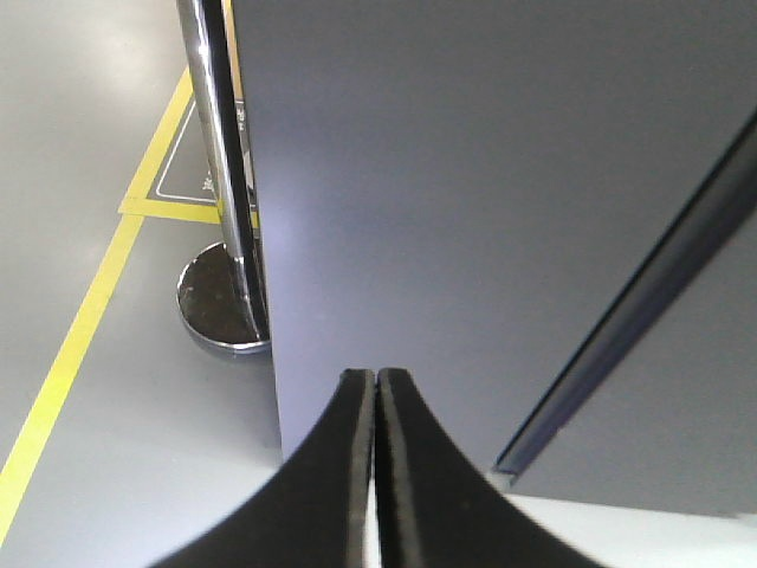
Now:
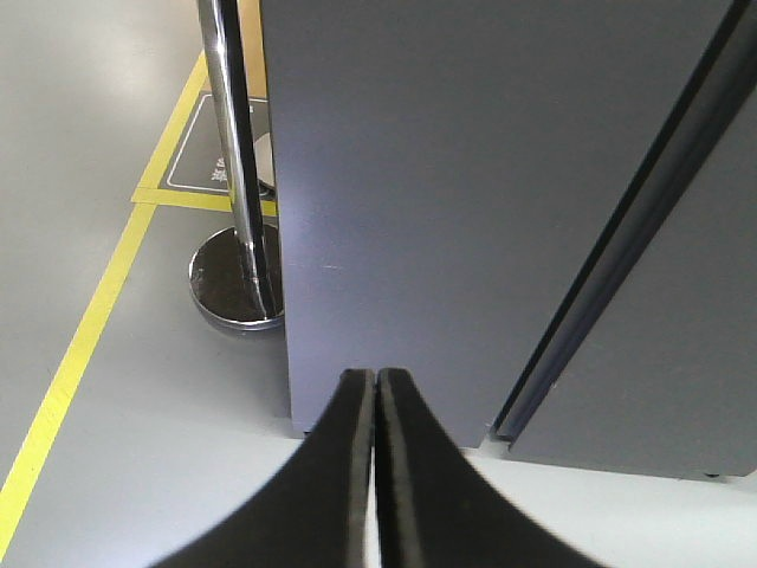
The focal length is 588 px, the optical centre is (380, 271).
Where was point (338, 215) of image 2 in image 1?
[331, 266]
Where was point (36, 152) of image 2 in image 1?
[19, 157]
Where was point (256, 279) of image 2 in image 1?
[247, 298]
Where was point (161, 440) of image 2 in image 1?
[146, 472]
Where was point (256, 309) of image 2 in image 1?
[247, 330]
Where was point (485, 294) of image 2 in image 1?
[490, 343]
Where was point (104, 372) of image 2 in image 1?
[87, 397]
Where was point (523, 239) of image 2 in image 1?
[533, 292]
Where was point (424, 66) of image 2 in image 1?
[427, 118]
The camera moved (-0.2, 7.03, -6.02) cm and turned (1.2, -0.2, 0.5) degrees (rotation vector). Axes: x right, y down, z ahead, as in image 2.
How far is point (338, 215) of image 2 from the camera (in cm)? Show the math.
In image 1: (331, 266)
Lens distortion: small
Corrected for the turn = (331, 266) rotated by (-1.2, 0.2, -0.5) degrees = (333, 279)
Disparity in y = 279 − 215 = 64 px
Pixels from centre = 279 − 271 = 8 px
Depth = (focal length × move down − pixels from centre × move ahead) ÷ disparity = (588 × 7.03 − 8 × (-6.02)) ÷ 64 = (4133.64 − (-48.16)) ÷ 64 = 4181.8 ÷ 64 = 65.3 cm
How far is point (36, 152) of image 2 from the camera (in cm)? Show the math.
In image 1: (19, 157)
Lens distortion: small
Corrected for the turn = (19, 157) rotated by (-1.2, 0.2, -0.5) degrees = (22, 173)
Disparity in y = 173 − 152 = 21 px
Pixels from centre = 173 − 271 = -98 px
Depth = (focal length × move down − pixels from centre × move ahead) ÷ disparity = (588 × 7.03 − (-98) × (-6.02)) ÷ 21 = (4133.64 − 589.96) ÷ 21 = 3543.68 ÷ 21 = 168.7 cm
